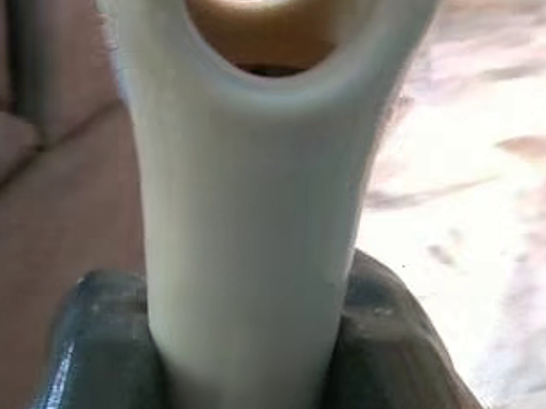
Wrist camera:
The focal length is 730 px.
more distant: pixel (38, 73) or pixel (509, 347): pixel (509, 347)
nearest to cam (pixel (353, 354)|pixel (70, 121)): pixel (353, 354)
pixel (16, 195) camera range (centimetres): 88.7
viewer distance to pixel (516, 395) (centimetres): 105.5
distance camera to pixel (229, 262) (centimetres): 6.6
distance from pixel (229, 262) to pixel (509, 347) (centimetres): 115.5
